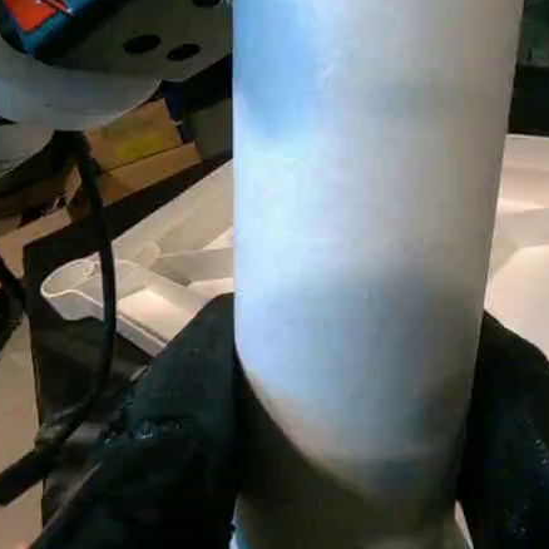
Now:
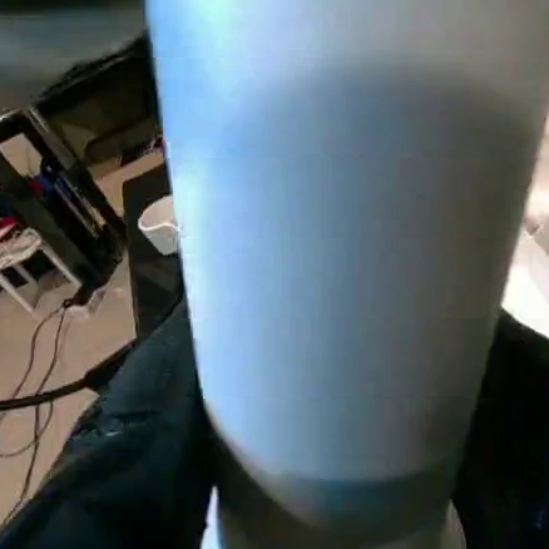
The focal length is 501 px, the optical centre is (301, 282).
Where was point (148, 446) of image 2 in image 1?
on the gripper
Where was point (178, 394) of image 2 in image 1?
on the gripper
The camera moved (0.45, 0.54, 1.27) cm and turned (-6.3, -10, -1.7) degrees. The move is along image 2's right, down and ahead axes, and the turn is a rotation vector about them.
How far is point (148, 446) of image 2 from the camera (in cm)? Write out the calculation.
Same point in image 1: it moves with the camera, so can't triangulate
Depth ~ 6.1 cm
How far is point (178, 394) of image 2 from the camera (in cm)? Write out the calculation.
Same point in image 1: it moves with the camera, so can't triangulate
Depth ~ 6.8 cm
